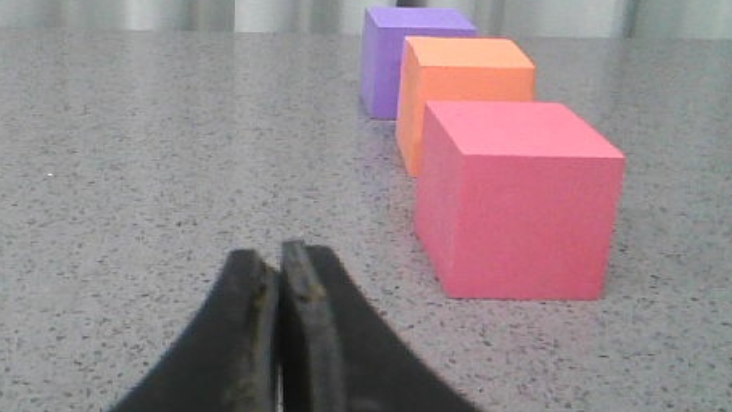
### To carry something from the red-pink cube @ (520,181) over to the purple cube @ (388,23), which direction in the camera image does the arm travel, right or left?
left

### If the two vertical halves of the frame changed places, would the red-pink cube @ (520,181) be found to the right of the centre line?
no

